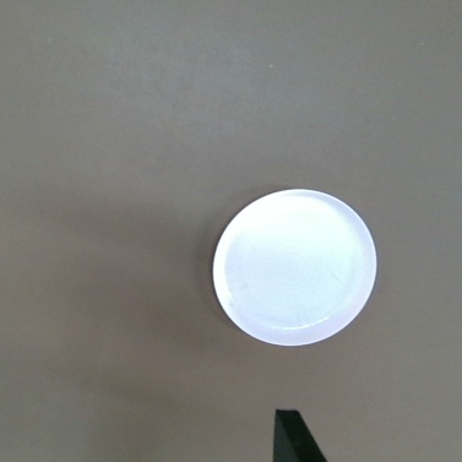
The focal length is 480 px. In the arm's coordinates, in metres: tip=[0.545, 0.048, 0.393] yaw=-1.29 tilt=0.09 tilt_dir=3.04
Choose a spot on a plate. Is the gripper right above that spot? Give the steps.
Plate: pixel (294, 267)
Going straight down, the gripper lands at: (169, 231)
Gap right in the image ≈ 0.147 m
Gap up in the image ≈ -0.043 m
Image right, in the arm's axes = (cos(yaw), sin(yaw)) = (cos(-1.29), sin(-1.29)) = (0.277, -0.961)
Image up, in the arm's axes = (-sin(yaw), cos(yaw)) = (0.961, 0.277)
Move = gap right × image right + gap up × image up = 0.147 × (0.277, -0.961) + (-0.043) × (0.961, 0.277) = (-0.001, -0.153) m
Target = tip + move = (0.545, 0.048) + (-0.001, -0.153) = (0.544, -0.105) m
Length of the move = √((-0.001)² + (-0.153)²) = 0.153 m
Lined up (within 0.02 m)? 0.153 ≥ 0.02, so no
